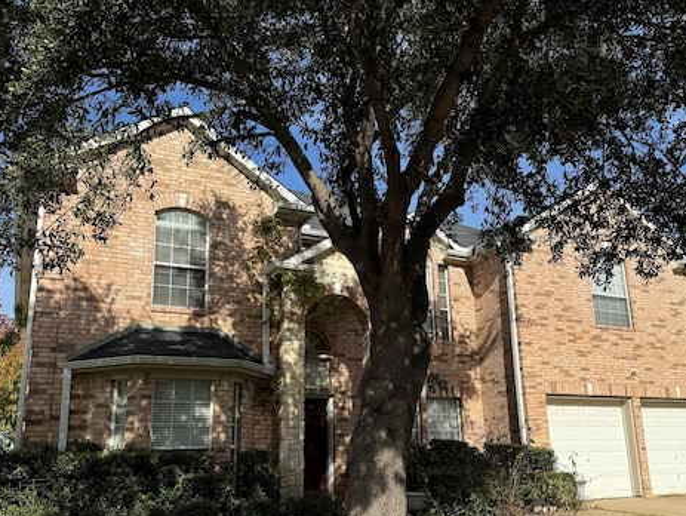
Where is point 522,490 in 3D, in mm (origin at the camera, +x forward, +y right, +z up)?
(8914, 2630, -3404)

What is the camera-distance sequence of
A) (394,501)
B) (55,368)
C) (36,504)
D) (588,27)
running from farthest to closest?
1. (55,368)
2. (36,504)
3. (588,27)
4. (394,501)

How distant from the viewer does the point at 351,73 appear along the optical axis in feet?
30.4

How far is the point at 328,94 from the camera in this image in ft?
32.1

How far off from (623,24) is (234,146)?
5.51 meters

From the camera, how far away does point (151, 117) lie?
30.2 ft

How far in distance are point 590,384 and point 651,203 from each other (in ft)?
27.0

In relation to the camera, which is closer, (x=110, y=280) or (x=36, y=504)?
(x=36, y=504)

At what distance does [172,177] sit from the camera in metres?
15.0

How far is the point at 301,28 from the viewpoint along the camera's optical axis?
926cm

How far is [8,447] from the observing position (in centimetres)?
1339

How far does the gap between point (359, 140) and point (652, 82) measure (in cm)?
407

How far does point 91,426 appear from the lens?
1260 cm

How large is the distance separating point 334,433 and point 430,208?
27.8 ft

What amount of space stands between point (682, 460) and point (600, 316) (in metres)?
4.79

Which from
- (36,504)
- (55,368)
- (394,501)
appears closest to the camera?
(394,501)

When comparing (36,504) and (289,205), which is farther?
(289,205)

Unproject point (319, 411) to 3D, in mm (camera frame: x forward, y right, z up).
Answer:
(15185, -569, -3727)

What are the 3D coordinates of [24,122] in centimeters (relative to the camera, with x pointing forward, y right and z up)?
(850, -405, 172)

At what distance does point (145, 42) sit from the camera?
27.5ft

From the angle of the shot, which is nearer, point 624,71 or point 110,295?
point 624,71

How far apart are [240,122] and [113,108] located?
170cm

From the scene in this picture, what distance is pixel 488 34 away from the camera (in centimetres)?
921
